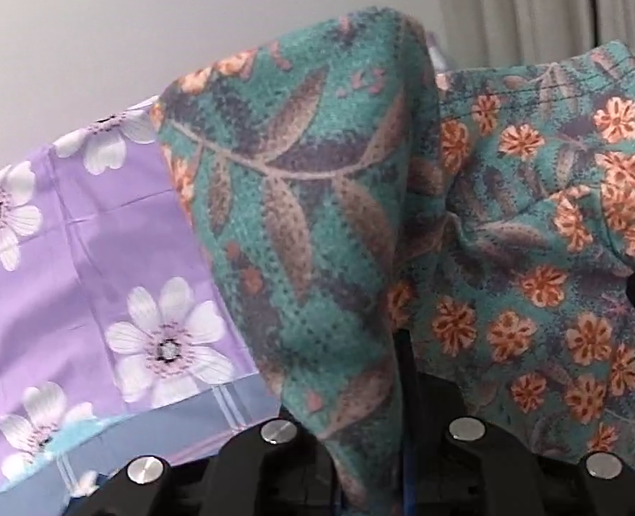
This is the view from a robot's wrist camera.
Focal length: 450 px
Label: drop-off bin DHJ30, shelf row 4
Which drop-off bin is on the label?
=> The drop-off bin is DHJ30.
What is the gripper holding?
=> It is holding a piece of teal floral fabric.
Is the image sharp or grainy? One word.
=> Grainy
Distance of the point located at (525, 223) from the lens? Answer in inches. Number only.
=> 5.6
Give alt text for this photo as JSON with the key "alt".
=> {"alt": "A black gripper holding up teal fabric with orange flowers, beside purple fabric with white flowers"}
